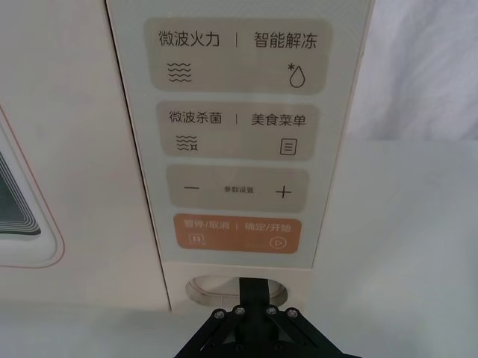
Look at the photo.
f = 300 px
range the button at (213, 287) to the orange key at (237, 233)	50 millimetres
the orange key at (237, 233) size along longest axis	58 millimetres
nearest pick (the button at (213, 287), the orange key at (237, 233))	the orange key
